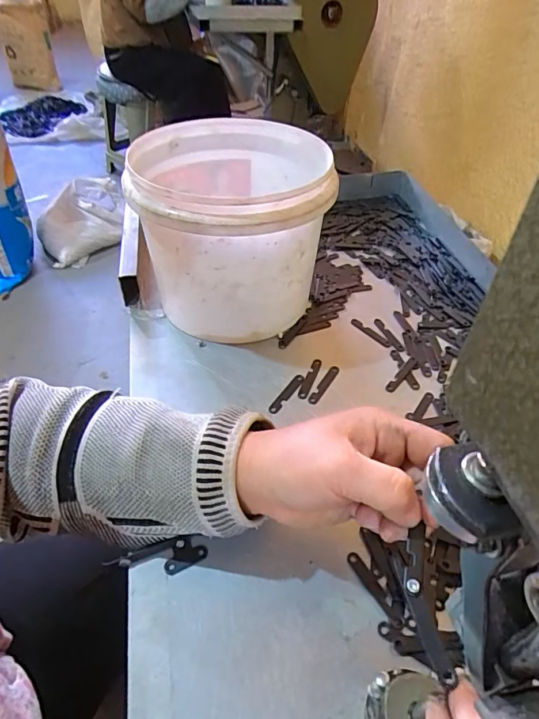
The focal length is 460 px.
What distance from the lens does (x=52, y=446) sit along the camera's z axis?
30.0 centimetres

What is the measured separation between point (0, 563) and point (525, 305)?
0.58m

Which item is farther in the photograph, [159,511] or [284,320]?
[284,320]

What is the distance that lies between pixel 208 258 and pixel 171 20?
6.556ft

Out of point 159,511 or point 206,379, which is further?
point 206,379

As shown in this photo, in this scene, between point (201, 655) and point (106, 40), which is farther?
point (106, 40)

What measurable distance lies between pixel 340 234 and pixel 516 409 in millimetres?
567

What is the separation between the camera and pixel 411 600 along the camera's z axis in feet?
0.73

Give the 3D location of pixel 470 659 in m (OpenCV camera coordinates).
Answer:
(0.076, 0.113, 0.174)

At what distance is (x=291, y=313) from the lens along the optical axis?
47.1cm

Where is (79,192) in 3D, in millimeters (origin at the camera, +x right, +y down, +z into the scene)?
(-828, -728, 2016)

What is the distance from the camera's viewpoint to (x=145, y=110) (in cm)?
230.9

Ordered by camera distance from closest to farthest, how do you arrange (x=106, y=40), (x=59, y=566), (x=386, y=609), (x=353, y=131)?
(x=386, y=609), (x=59, y=566), (x=106, y=40), (x=353, y=131)

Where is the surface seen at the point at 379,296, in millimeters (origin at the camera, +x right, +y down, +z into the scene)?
(124, -70, 523)

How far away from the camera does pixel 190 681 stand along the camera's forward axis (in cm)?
26.3

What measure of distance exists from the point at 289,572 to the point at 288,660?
5.1 cm

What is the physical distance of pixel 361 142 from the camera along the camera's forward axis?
2654 millimetres

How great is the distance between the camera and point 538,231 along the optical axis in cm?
7.2

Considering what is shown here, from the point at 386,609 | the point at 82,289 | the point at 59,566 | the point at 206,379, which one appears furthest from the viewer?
the point at 82,289

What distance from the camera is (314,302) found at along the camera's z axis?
516 mm

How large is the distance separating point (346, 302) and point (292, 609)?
32.2 cm

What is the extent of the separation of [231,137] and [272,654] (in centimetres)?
45.8

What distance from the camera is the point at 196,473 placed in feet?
0.87
